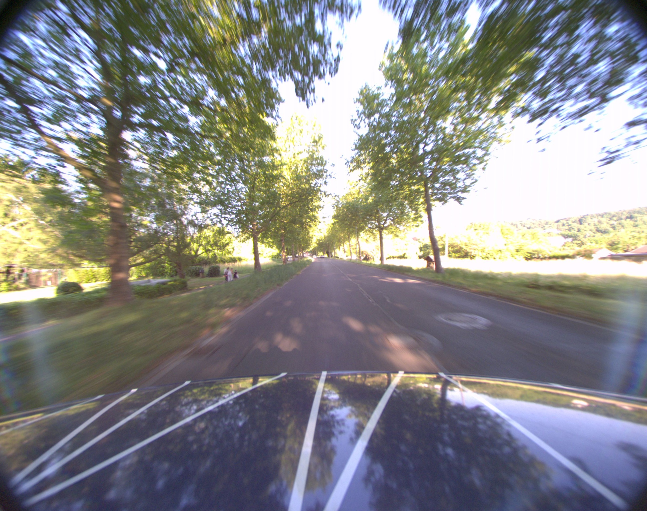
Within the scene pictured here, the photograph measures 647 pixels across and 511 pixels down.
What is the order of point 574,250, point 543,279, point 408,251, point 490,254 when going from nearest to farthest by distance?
point 543,279
point 574,250
point 490,254
point 408,251

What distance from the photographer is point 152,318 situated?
5.74 meters

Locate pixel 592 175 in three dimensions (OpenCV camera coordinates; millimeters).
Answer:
(7194, -2202, 6092)

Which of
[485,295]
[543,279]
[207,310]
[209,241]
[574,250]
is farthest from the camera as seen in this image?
[574,250]

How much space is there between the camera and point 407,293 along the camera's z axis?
29.0 feet

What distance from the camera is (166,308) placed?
708 cm

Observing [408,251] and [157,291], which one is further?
[408,251]

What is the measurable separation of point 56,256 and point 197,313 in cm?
1555

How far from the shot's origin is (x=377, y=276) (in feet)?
51.7

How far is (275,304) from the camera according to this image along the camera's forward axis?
26.1ft

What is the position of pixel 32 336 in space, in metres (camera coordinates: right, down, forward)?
(-10.40, 2.80, 8.07)

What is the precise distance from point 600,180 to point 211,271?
3381cm

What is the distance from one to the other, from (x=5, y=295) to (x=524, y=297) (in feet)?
109

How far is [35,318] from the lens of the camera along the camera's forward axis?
30.1 ft

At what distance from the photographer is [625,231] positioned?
4478 centimetres

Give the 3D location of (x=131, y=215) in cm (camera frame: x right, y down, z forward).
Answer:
(-830, -182, 974)

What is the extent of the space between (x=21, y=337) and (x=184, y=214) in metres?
10.5

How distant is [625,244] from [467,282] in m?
57.9

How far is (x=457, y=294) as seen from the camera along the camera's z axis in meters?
8.50

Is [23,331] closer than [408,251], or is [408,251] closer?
[23,331]

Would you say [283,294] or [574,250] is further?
[574,250]

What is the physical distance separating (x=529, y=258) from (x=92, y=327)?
64.8 m

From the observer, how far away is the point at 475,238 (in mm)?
48445
